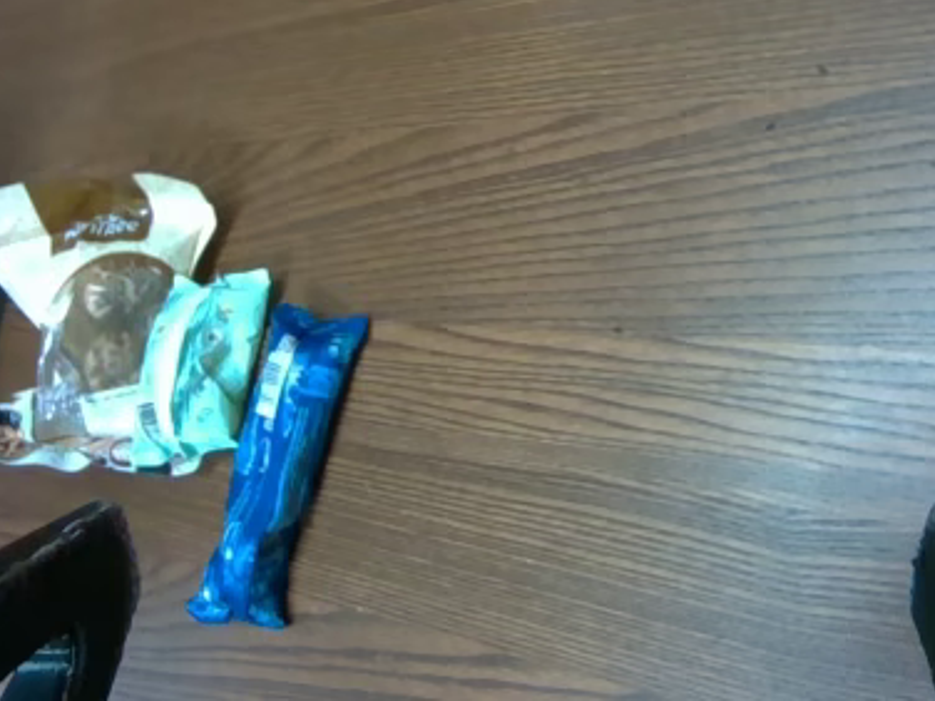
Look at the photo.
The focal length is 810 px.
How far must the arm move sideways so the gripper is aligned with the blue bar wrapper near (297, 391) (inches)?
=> Left 5.1 in.
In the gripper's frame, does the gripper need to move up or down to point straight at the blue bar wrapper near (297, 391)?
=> Down.
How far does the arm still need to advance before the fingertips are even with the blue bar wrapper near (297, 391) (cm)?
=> 31.2 cm.
